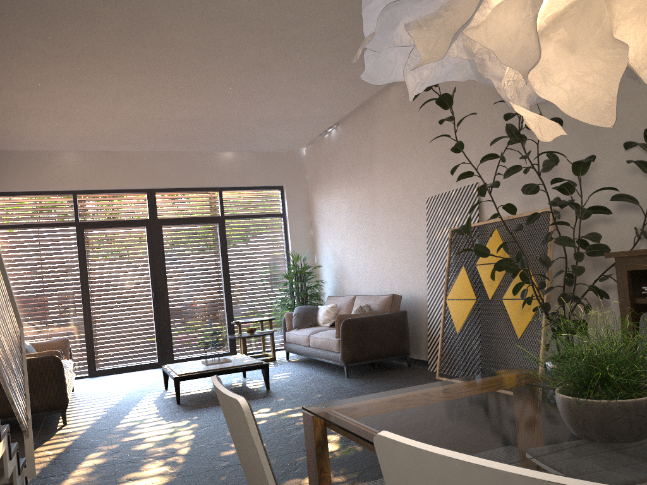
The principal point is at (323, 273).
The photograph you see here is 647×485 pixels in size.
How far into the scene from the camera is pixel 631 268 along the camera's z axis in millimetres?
3726

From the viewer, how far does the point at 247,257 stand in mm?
9760

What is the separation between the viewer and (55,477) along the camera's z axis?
379cm

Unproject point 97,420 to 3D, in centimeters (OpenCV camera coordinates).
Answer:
(-220, 144, 546)

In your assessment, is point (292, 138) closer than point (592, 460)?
No

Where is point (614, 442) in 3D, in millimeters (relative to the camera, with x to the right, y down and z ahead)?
(682, 396, 1311)

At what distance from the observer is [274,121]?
776 cm

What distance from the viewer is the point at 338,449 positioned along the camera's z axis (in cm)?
383

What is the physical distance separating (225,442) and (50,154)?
6231 mm

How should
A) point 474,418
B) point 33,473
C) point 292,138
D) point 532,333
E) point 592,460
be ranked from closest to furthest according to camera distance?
point 592,460
point 474,418
point 33,473
point 532,333
point 292,138

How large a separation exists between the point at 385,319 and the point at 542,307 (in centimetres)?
256

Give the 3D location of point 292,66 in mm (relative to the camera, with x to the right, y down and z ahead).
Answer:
(-327, -2164, 5854)

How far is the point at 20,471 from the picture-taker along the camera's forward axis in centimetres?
345

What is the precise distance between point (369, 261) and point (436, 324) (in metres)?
1.99

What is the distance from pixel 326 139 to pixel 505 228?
4.48 metres

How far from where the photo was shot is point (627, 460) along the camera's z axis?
120 centimetres

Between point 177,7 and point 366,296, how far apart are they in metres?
4.31

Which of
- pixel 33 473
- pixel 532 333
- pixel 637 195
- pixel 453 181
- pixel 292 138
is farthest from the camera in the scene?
pixel 292 138

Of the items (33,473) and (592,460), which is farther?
(33,473)

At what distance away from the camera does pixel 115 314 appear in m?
8.89

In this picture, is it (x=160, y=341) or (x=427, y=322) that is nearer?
(x=427, y=322)

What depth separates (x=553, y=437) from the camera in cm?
140

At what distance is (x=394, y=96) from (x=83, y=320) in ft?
18.9
